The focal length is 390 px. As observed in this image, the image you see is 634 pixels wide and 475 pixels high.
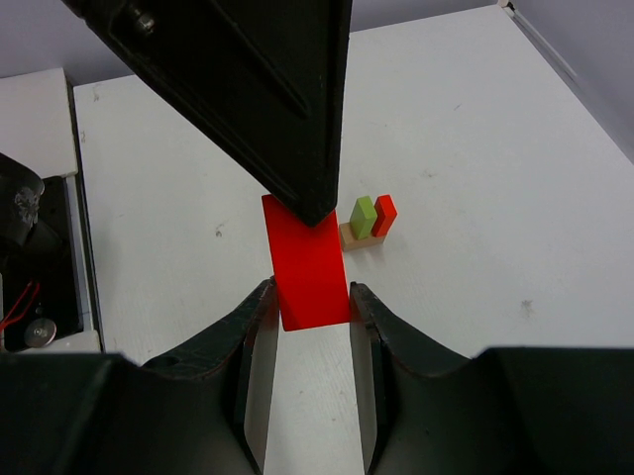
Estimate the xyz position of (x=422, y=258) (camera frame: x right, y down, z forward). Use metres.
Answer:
(0.125, 0.026, 0.448)

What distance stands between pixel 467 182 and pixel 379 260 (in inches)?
6.50

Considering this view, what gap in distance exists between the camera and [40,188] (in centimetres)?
35.8

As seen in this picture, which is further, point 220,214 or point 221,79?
point 220,214

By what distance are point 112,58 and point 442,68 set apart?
49.2 cm

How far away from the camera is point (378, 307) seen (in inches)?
4.39

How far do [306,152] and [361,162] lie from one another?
395mm

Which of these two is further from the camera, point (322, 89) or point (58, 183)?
point (58, 183)

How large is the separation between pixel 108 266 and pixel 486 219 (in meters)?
0.443

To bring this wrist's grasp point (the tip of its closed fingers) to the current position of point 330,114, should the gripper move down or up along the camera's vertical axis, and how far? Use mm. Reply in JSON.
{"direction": "up", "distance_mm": 57}

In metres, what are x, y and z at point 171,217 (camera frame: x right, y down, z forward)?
(-0.165, -0.022, 0.454)

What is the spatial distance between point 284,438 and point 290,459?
1.8 cm

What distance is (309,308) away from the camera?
0.139 meters

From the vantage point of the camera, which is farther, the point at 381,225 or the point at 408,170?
the point at 408,170

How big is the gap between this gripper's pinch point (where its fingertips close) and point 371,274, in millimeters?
295

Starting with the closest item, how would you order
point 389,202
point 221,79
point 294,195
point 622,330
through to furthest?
1. point 221,79
2. point 294,195
3. point 389,202
4. point 622,330

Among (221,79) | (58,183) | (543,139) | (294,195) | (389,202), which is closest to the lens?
(221,79)

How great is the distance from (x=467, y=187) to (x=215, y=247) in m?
0.320

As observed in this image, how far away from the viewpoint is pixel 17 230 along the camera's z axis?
330mm

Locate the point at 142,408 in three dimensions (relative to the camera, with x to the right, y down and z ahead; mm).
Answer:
(-18, 18, 41)

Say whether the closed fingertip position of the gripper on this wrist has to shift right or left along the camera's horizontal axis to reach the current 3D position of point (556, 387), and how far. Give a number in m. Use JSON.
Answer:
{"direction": "right", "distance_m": 0.020}

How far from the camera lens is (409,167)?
0.504m

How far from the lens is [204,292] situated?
417mm

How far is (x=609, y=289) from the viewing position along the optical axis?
1.456ft

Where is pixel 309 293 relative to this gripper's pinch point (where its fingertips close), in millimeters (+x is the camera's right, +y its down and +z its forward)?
(-1, 0, -11)

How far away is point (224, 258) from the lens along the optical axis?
435mm

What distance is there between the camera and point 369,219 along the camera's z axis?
1.266ft
